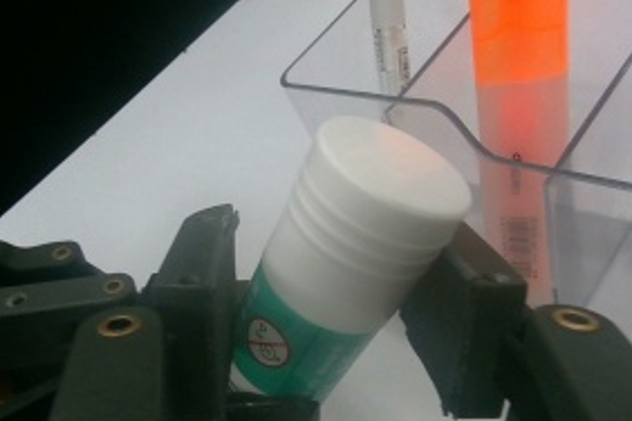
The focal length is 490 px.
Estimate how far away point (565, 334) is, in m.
0.07
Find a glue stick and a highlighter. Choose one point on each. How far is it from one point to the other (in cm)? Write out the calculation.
Glue stick: at (377, 204), depth: about 7.3 cm
Highlighter: at (516, 7), depth: about 12.9 cm
Gap in the image plane: about 7.5 cm
Depth gap = 12.9 - 7.3 = 5.6 cm
Straight-line distance = sqrt(gap in the image plane^2 + depth gap^2) = sqrt(7.5^2 + 5.6^2) = 9.4 cm
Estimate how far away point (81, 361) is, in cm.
6.2
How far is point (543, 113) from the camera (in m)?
0.14
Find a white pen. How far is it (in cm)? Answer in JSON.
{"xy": [384, 39], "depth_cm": 17.1}
